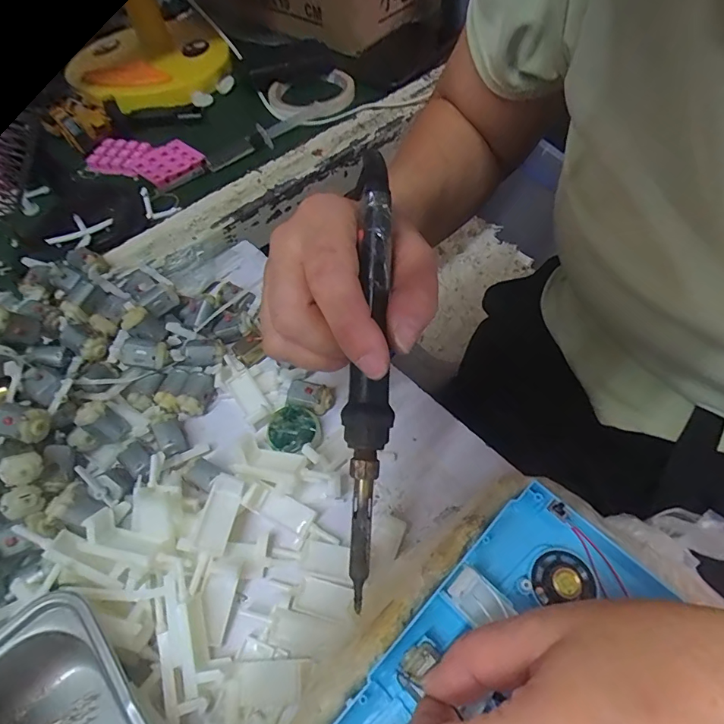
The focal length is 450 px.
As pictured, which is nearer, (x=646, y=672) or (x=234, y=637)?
(x=646, y=672)

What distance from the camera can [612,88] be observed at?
8.53 inches

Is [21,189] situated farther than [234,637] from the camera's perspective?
Yes

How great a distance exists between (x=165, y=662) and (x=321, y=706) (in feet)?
0.269

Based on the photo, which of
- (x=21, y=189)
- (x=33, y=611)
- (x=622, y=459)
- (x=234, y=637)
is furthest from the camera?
(x=21, y=189)

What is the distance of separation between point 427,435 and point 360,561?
0.120 m

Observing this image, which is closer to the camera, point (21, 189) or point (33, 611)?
point (33, 611)

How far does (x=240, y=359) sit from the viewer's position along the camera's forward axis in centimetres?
32.2

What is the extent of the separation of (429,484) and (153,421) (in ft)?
0.586

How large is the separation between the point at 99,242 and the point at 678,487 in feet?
1.586

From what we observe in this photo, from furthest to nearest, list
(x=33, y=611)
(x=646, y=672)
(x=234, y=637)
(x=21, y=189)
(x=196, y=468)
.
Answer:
1. (x=21, y=189)
2. (x=196, y=468)
3. (x=234, y=637)
4. (x=33, y=611)
5. (x=646, y=672)

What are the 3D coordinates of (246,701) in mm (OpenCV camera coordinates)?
(-55, 161, 215)

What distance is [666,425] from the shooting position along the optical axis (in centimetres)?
32.6

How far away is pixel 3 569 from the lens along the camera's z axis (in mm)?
239

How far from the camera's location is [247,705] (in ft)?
0.701

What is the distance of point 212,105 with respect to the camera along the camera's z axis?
1.748ft

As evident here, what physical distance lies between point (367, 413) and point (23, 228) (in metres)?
0.384

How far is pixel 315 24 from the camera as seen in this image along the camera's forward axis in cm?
56.1

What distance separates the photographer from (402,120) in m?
0.473

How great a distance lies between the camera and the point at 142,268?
0.365m

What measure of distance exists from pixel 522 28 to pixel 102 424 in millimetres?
335

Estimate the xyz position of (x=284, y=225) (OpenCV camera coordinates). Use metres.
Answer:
(-0.036, -0.064, 0.212)

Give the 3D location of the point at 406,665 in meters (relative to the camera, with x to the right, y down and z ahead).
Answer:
(0.019, 0.128, 0.190)
